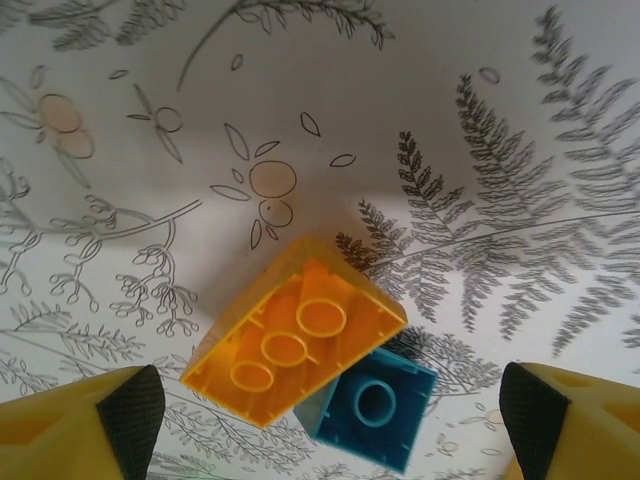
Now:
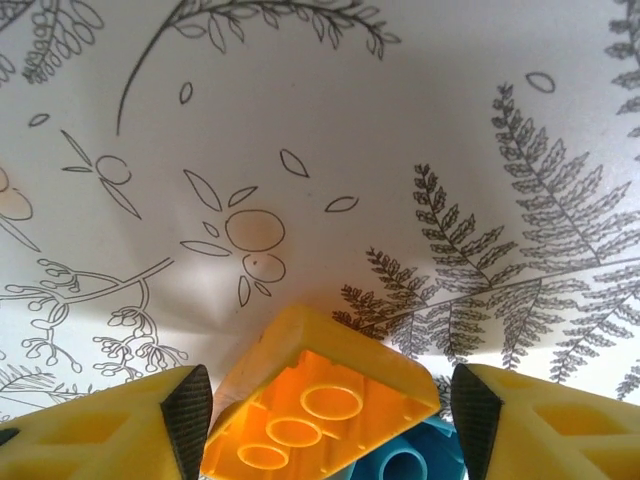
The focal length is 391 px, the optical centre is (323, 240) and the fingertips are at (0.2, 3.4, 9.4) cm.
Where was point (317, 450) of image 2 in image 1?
[299, 373]
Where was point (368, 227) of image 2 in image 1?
[361, 181]
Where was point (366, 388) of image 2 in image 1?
[351, 305]
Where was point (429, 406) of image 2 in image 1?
[399, 320]
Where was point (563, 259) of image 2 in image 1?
[508, 218]
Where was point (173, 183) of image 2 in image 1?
[214, 134]
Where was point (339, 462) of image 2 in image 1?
[317, 382]
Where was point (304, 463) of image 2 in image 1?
[284, 387]
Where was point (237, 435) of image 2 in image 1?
[233, 352]
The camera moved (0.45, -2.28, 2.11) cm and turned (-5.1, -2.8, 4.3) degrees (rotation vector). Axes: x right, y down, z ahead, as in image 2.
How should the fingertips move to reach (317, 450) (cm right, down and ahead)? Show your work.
Same point in image 1: (299, 373)
Lens distortion: small
Corrected for the turn = (299, 373) rotated by (5.1, 2.8, -4.3) degrees = (327, 336)
Shift in y = 336 - 450 = -114 px
Pixels from centre = 336 - 240 = 96 px
Depth = (focal length * move down - pixels from centre * move ahead) / shift = (391 * (-2.28) - 96 * 2.11) / (-114) = (-891.48 - 202.56) / (-114) = -1094.04 / (-114) = 9.6 cm
Right of the camera = (x - centre x) * depth / focal length = (317 - 323) * 9.6 / 391 = -0.1 cm
Down from the camera = (y - centre y) * depth / focal length = (450 - 240) * 9.6 / 391 = 5.2 cm
From the fingertips = (right, down, depth) - fingertips = (-0.1, 5.2, 9.6) - (0.2, 3.4, 9.4) = (-0.3, 1.8, 0.2) cm
If I closed now, would that point be between the fingertips? maybe
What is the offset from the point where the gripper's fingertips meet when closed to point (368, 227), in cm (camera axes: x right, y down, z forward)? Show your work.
Same point in image 1: (361, 181)
Lens distortion: small
Corrected for the turn = (361, 181) rotated by (5.1, 2.8, -4.3) degrees = (375, 141)
Shift in y = 141 - 227 = -86 px
Pixels from centre = 141 - 240 = -99 px
Depth = (focal length * move down - pixels from centre * move ahead) / shift = (391 * (-2.28) - (-99) * 2.11) / (-86) = (-891.48 - (-208.89)) / (-86) = -682.59 / (-86) = 7.9 cm
Right of the camera = (x - centre x) * depth / focal length = (368 - 323) * 7.9 / 391 = 0.9 cm
Down from the camera = (y - centre y) * depth / focal length = (227 - 240) * 7.9 / 391 = -0.3 cm
From the fingertips = (right, down, depth) - fingertips = (0.9, -0.3, 7.9) - (0.2, 3.4, 9.4) = (0.7, -3.7, -1.5) cm
If I closed now, would that point be between the fingertips? no
